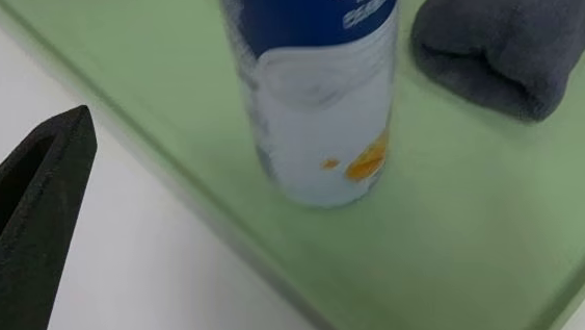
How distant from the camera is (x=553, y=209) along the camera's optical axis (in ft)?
0.839

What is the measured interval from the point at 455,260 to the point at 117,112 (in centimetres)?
15.3

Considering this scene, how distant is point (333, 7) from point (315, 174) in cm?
8.3

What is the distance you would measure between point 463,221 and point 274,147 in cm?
8.5

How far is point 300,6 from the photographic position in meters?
0.155

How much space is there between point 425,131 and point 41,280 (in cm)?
20.4

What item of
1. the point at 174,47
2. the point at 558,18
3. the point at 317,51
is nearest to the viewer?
the point at 317,51

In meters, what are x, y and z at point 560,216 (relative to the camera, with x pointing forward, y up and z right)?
(0.255, -0.019, 0.101)

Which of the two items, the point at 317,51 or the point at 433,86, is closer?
the point at 317,51

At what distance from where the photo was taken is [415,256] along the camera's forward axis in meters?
0.252

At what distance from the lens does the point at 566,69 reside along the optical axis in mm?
246

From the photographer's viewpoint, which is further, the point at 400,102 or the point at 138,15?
the point at 138,15

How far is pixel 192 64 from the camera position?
29.9 centimetres

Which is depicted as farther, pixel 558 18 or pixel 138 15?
pixel 138 15

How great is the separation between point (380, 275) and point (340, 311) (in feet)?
0.067

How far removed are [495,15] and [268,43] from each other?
4.40 inches

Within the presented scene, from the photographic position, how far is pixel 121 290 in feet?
0.841

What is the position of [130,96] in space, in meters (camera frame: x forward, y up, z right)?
(0.294, 0.030, -0.071)

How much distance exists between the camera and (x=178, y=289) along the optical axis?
0.835 ft

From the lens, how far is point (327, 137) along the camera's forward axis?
208 mm

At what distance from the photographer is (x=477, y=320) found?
240 millimetres

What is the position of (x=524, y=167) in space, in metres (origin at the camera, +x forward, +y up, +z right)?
(0.265, -0.001, 0.091)

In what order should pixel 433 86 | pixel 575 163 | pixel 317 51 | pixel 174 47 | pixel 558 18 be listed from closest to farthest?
pixel 317 51, pixel 558 18, pixel 575 163, pixel 433 86, pixel 174 47
